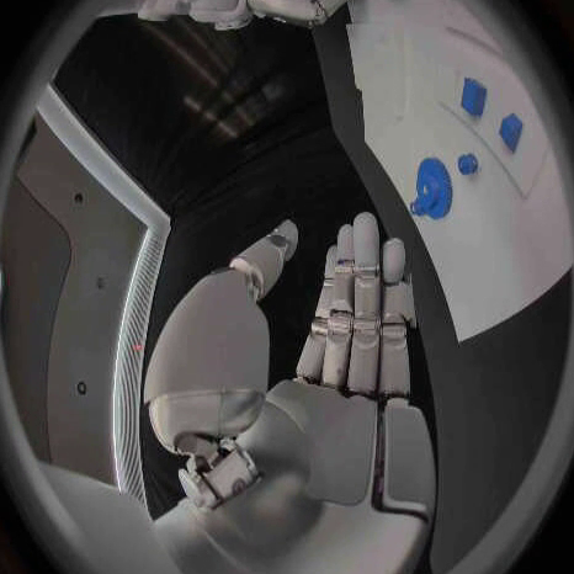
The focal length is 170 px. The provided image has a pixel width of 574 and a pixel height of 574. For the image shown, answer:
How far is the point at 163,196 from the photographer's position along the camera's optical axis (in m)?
1.34

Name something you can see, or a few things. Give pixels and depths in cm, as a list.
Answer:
- handle (432, 189): 12.5 cm

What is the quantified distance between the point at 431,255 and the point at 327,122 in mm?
1266

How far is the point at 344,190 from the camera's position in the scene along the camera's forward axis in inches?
31.62

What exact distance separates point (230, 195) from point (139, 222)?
96.9 cm

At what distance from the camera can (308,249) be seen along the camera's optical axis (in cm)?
78.0

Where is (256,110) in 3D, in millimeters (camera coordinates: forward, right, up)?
(936, -217, 1003)

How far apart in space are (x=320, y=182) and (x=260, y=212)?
0.39 m

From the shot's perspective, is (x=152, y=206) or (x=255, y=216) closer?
(x=255, y=216)

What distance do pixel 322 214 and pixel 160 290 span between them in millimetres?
1370

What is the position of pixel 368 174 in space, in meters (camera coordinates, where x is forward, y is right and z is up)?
(0.364, 0.208, 0.230)

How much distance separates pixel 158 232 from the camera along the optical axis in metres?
1.38

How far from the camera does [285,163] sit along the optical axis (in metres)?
1.06

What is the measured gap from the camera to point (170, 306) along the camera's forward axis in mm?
1089

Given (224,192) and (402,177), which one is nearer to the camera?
(402,177)

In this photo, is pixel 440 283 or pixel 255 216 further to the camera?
pixel 255 216

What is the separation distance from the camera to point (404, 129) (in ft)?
0.50

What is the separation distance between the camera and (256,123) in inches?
40.17
